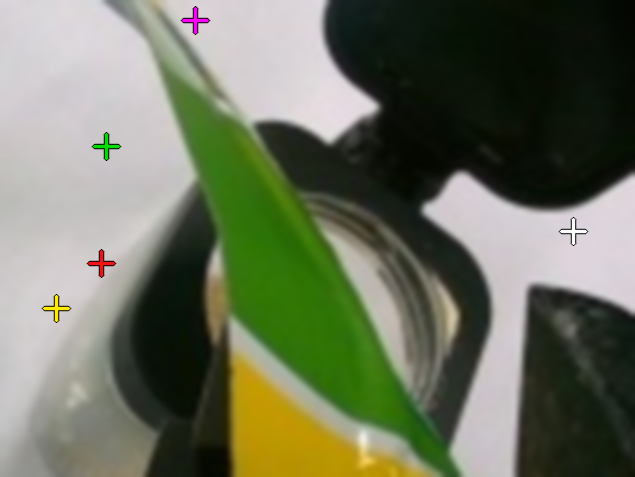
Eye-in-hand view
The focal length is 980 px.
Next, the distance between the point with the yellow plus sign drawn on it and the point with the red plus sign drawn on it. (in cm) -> Around 1.9 cm
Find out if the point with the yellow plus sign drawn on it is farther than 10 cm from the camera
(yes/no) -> Yes
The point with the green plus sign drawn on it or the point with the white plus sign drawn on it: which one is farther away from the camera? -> The point with the white plus sign drawn on it
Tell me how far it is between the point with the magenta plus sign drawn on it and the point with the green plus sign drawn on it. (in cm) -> Around 5.8 cm
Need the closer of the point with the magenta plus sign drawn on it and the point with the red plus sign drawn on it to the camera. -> The point with the red plus sign drawn on it
